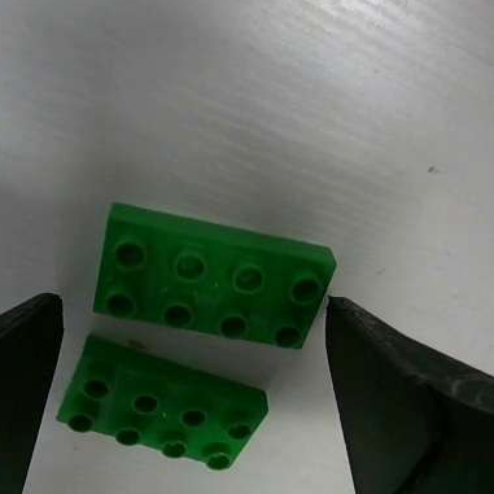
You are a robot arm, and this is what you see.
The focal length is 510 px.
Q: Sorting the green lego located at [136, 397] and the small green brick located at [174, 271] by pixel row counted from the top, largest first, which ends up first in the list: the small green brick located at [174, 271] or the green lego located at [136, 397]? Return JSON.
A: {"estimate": "the green lego"}
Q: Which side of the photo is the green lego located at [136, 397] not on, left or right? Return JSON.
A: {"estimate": "right"}
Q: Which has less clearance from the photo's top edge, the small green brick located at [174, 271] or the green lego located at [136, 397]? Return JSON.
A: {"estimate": "the small green brick"}
